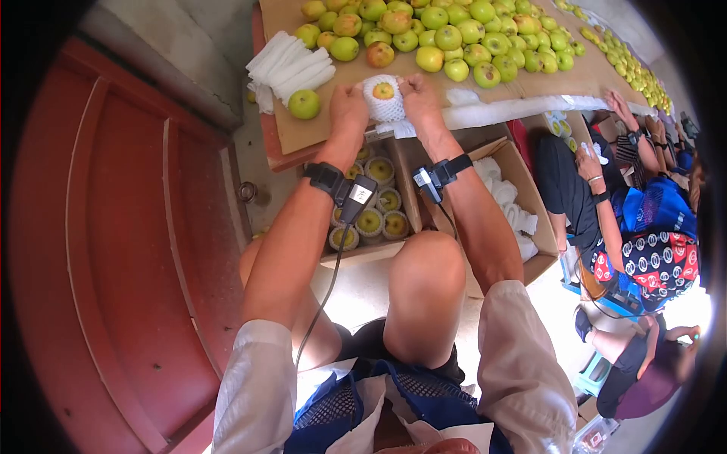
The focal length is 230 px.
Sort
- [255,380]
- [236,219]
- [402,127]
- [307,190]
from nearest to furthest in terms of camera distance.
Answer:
[255,380] → [307,190] → [402,127] → [236,219]

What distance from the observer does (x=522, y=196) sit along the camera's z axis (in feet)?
1.975

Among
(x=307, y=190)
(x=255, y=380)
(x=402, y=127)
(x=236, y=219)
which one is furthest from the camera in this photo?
(x=236, y=219)

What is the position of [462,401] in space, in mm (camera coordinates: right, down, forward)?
(131, 216, 222)

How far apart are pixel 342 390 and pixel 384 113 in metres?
0.435

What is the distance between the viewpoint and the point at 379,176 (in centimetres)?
65.5

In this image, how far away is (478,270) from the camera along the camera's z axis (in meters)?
0.320

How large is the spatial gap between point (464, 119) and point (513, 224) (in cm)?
38.3

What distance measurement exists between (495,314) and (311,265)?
0.791 ft

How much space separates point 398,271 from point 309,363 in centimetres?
25.4

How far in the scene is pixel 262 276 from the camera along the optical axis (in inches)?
9.69

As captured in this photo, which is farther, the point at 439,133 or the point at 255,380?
the point at 439,133

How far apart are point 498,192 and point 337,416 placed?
0.664 m

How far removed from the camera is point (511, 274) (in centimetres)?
28.1

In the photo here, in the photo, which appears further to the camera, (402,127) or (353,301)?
(353,301)

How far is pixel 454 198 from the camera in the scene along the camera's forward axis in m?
0.326

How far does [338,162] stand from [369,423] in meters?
0.301

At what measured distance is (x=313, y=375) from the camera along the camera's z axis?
373 mm

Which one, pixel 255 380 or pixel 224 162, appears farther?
pixel 224 162

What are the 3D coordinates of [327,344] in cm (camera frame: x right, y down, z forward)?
(-6.4, 20.8, 40.6)

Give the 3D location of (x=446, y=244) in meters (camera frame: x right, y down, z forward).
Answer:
(0.106, 0.012, 0.278)

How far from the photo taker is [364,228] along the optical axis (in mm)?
650

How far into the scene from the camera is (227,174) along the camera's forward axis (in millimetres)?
773
